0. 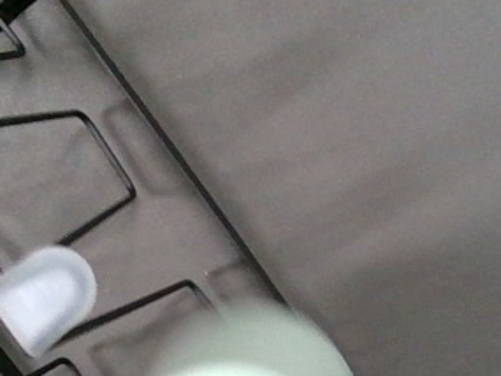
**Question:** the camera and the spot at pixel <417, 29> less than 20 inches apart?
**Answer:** Yep.

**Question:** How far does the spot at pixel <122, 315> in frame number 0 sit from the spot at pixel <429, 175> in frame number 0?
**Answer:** Approx. 6.1 inches.

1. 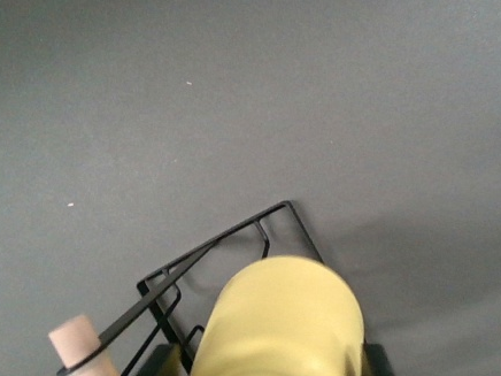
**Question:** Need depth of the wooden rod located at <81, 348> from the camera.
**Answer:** Approx. 6.3 inches.

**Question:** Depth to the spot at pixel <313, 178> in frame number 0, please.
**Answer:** Approx. 11.9 inches.

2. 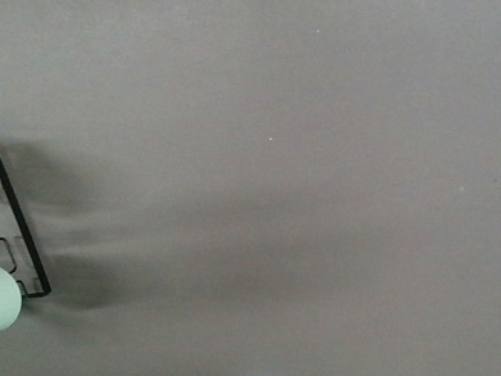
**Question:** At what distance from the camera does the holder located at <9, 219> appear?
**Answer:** Approx. 25.3 inches.

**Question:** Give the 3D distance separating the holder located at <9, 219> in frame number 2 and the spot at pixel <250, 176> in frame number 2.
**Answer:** Approx. 12.1 inches.

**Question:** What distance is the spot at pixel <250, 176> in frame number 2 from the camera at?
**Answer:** Approx. 22.4 inches.

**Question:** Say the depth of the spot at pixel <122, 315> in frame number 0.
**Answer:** Approx. 12.5 inches.

